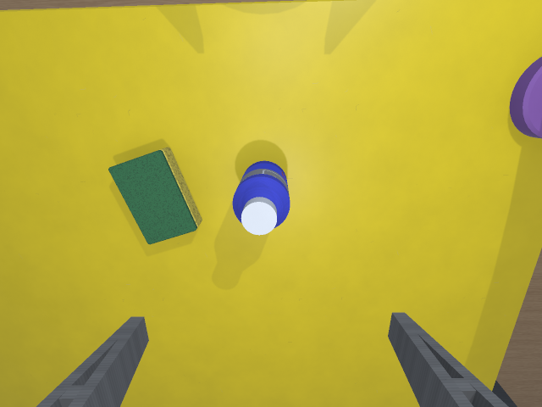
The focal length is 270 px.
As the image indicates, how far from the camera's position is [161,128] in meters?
0.315

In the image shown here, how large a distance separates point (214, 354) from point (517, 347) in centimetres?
200.4

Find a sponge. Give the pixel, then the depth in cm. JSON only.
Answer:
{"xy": [157, 195], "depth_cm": 31.0}

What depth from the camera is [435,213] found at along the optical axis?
34.3 cm

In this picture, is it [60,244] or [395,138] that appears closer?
[395,138]

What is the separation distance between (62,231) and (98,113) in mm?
170

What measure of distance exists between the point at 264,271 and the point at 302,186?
0.432 feet

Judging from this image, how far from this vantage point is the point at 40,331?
1.377 ft

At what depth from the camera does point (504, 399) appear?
132.9cm

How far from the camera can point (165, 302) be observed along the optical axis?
39.7 centimetres

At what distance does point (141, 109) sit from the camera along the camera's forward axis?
0.309m

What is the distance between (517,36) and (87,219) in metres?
0.532

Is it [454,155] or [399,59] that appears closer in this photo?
[399,59]

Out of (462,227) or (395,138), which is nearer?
(395,138)

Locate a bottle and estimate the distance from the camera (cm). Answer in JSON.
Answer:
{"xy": [262, 197], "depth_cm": 23.2}

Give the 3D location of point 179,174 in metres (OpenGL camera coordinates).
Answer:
(-0.108, 0.035, -0.324)

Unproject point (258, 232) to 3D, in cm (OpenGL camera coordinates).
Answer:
(-1.0, -2.5, -23.2)

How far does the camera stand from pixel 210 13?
0.907 ft

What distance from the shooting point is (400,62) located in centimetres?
28.8
